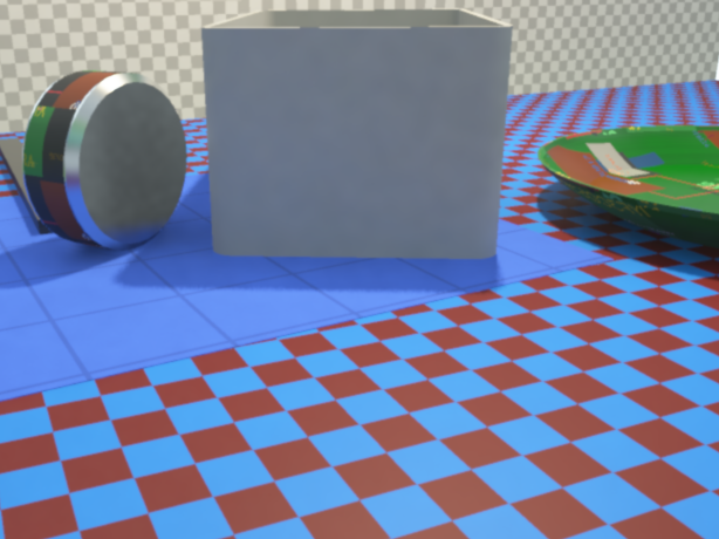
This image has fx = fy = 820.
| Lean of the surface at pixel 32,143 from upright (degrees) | 19° |
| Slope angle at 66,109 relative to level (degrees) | 46° |
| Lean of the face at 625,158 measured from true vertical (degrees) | 59° |
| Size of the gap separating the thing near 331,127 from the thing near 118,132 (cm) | 2 centimeters |
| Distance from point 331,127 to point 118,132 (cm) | 10 centimeters |
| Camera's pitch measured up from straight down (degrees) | 71° |
